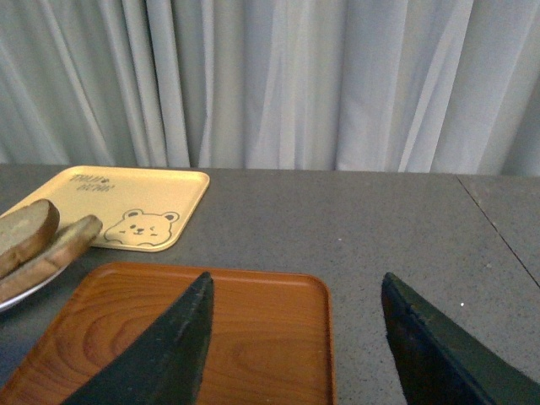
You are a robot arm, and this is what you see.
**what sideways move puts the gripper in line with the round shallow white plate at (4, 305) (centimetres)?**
28.1 to the left

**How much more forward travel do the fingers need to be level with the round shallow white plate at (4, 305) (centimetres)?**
16.8

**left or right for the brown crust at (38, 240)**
left

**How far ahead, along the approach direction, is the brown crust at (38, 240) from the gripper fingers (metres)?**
0.231

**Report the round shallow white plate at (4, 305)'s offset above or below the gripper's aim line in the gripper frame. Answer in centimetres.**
18.9 down

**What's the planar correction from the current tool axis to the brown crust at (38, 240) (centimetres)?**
27.2 to the left and 15.3 down

